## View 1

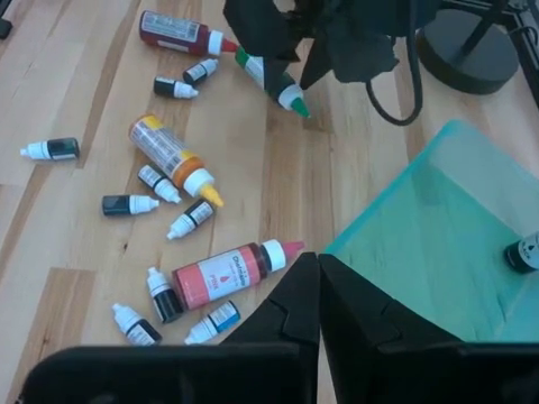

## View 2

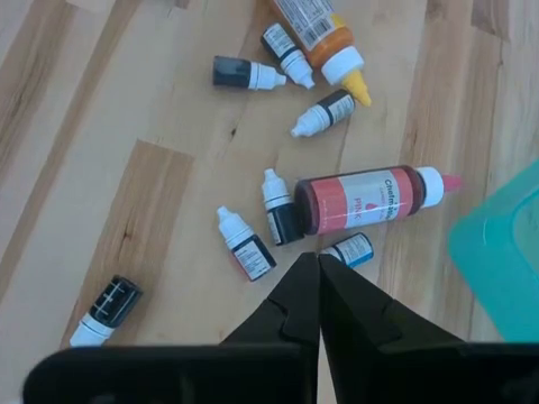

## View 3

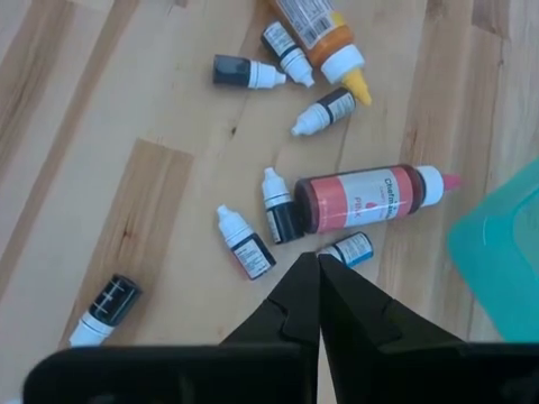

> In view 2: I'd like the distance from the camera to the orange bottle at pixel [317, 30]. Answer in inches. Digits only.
9.4
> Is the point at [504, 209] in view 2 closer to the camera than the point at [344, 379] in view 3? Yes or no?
No.
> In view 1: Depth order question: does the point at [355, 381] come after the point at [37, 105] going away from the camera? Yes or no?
No.
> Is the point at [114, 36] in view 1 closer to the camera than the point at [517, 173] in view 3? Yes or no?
No.
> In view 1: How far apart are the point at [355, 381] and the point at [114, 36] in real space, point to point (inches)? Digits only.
19.5
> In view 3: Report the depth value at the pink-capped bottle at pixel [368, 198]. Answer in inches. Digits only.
8.7
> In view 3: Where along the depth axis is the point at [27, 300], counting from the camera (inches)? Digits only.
8.1
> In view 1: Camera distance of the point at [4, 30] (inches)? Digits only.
16.5
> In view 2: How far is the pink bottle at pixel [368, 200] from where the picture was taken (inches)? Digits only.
8.7
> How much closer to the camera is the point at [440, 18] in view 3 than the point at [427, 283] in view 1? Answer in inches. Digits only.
2.6
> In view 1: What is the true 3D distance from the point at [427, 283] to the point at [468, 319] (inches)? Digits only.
2.1
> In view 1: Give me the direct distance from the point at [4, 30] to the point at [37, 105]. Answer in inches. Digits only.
4.3
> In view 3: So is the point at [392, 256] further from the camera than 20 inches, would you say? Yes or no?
No.
